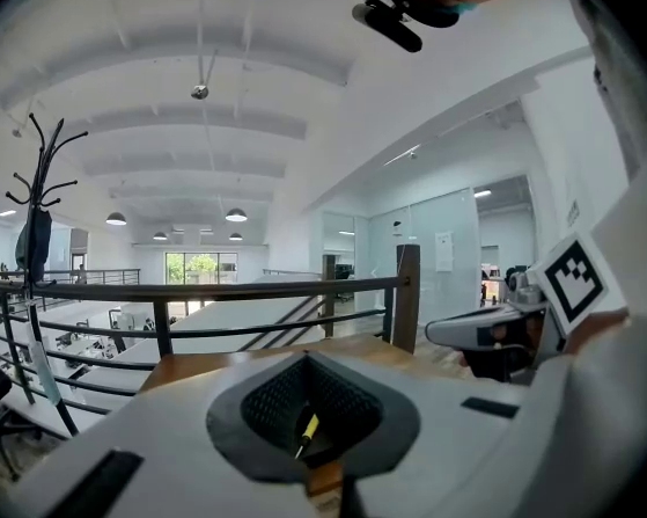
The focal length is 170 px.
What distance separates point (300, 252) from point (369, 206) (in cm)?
219.6

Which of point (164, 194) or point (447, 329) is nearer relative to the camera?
point (447, 329)

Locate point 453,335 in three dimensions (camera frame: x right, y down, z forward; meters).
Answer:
(0.144, 0.082, 0.162)

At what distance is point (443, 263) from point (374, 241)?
185.6 centimetres

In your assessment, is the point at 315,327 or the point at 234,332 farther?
the point at 315,327

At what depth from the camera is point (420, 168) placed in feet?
10.21

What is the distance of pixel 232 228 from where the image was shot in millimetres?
5697

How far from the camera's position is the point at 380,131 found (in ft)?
4.98

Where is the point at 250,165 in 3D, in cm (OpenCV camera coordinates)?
(-193.0, -257.6, 415.1)

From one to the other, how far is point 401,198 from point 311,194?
2031 millimetres

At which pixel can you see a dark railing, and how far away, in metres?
(226, 292), 0.742 metres

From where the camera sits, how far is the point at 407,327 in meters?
1.40

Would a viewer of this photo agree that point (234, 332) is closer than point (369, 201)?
Yes

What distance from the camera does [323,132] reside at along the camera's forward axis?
2578 mm

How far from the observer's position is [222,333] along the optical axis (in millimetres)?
751

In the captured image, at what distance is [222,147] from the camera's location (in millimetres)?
3273

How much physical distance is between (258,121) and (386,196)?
10.715 feet

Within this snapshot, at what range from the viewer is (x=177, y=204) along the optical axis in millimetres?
4567

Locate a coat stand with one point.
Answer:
[36,196]
